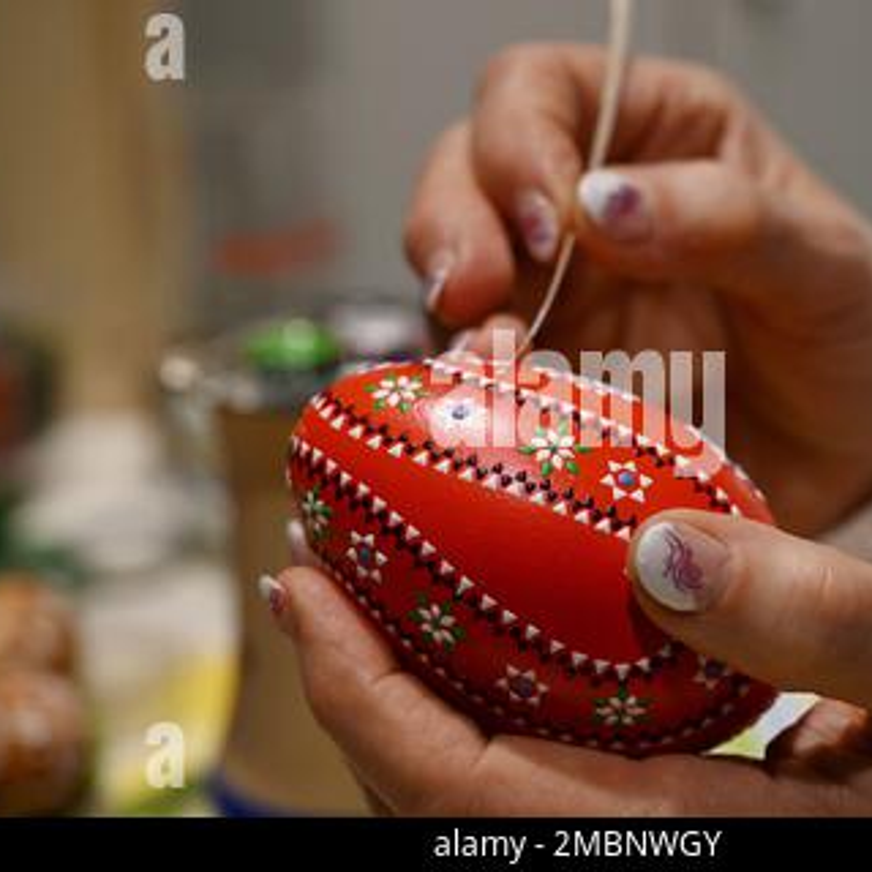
the red decorated egg grasp width ... 5.0 cm
the red decorated egg measured length ... 7.6 cm
the red decorated egg depth value ... 29.8 cm
